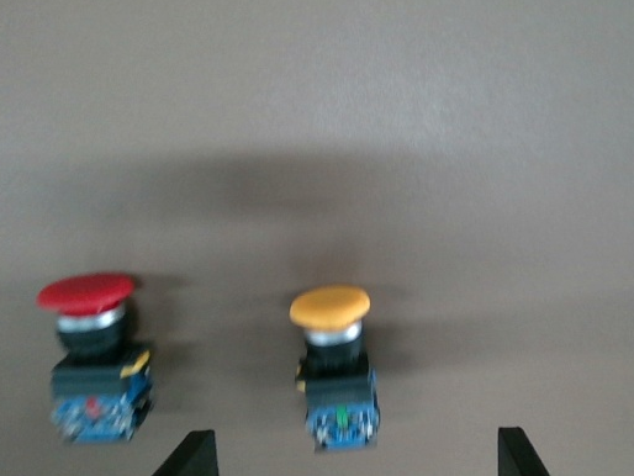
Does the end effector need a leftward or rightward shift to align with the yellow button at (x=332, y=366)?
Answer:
left
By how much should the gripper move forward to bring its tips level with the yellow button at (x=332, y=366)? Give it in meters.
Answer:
approx. 0.076 m
